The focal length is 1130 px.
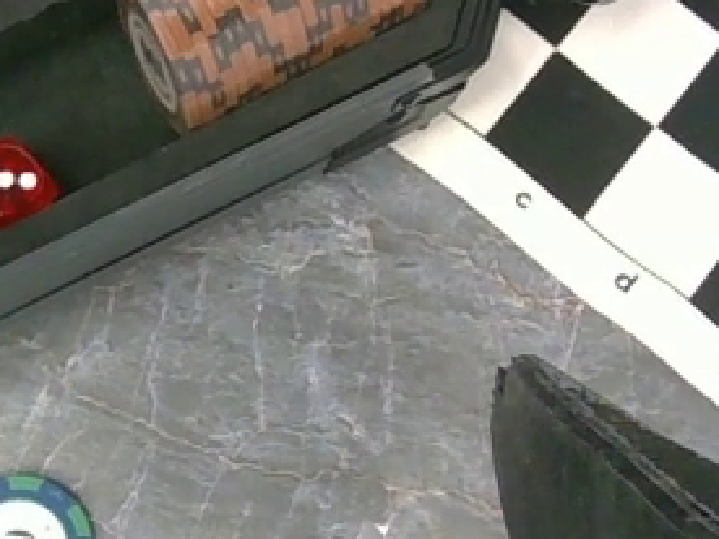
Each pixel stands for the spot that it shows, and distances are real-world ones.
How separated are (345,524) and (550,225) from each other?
0.338ft

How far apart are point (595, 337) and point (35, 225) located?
0.163 meters

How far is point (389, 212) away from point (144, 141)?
0.078 meters

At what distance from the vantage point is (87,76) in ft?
0.930

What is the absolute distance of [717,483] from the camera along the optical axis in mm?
103

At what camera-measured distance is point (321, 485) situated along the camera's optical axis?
31.1 centimetres

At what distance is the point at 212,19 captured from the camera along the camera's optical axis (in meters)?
0.252

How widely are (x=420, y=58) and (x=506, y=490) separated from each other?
15.7 centimetres

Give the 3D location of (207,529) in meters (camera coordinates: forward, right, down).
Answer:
(0.304, -0.042, 0.071)

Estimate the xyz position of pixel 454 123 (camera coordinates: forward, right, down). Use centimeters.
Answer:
(33.1, 2.7, -4.2)

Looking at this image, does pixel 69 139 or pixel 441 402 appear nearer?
pixel 69 139

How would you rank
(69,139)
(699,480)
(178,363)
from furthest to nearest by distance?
(178,363) > (69,139) > (699,480)

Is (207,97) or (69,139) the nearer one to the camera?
(207,97)

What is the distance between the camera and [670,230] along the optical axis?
0.336 meters

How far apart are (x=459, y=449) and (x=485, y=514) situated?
1.9 centimetres

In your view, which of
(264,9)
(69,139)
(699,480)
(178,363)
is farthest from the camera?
(178,363)

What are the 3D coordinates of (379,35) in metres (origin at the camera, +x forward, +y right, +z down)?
(0.280, 0.004, -0.058)

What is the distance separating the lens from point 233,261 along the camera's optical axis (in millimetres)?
318

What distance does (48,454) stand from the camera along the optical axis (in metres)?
0.301

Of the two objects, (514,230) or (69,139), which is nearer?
(69,139)

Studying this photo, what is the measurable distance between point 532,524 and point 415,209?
0.199 metres

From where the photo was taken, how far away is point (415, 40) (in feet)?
0.925

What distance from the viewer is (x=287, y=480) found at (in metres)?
0.309
